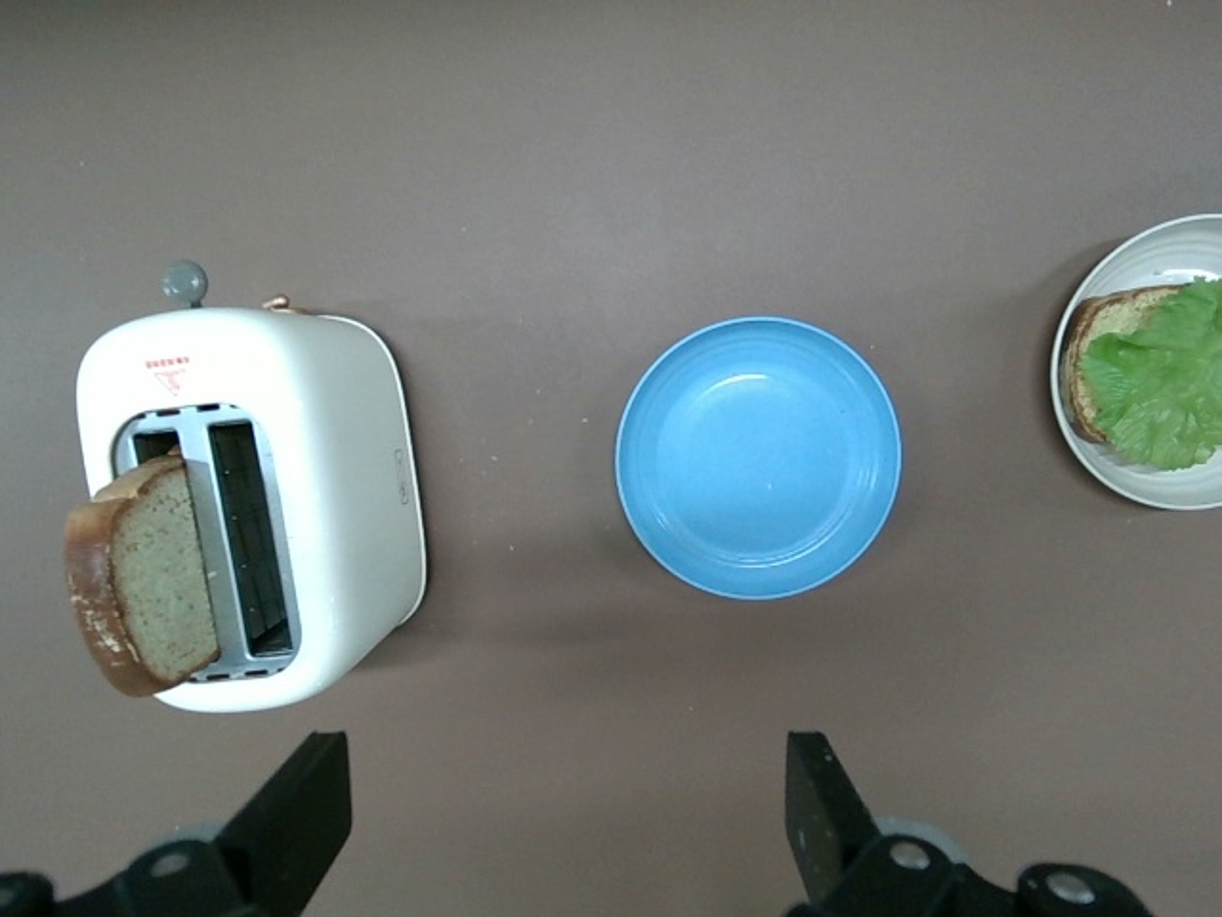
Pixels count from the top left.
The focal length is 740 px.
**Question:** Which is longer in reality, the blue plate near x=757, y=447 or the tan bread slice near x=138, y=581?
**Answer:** The blue plate.

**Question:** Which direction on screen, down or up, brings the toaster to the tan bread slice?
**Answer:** Down.

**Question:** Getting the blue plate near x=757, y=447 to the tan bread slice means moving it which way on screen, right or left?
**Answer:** Left.

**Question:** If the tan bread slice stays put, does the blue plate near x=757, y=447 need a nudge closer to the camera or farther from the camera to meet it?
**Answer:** Closer.

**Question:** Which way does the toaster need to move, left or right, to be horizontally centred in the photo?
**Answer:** Right.

